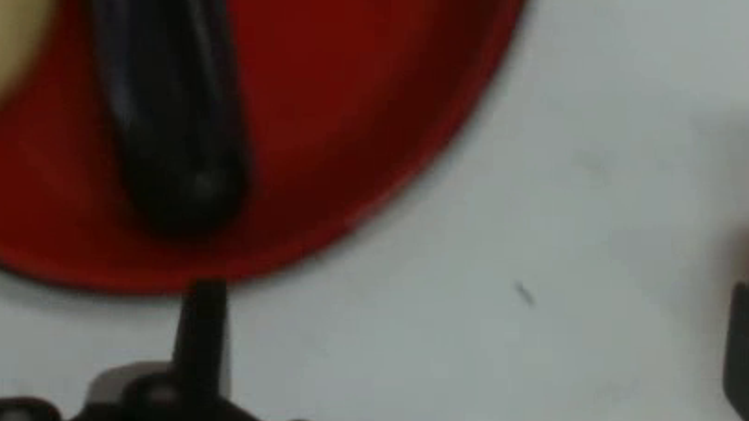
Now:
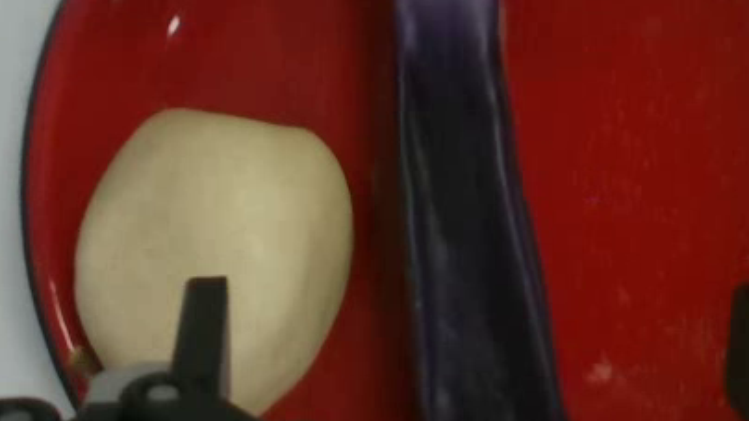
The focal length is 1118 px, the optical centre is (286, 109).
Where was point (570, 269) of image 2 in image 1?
out of view
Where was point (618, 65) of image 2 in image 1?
out of view
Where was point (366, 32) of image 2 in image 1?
out of view
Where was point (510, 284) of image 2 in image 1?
out of view
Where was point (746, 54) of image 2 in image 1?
out of view
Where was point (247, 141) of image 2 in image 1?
out of view
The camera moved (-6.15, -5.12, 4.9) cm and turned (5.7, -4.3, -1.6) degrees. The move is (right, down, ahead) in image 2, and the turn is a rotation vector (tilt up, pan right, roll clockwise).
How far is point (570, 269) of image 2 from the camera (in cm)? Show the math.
In image 1: out of view, so can't triangulate
Estimated depth: about 30.4 cm
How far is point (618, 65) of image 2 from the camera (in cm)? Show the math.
In image 1: out of view, so can't triangulate
Estimated depth: about 30.4 cm
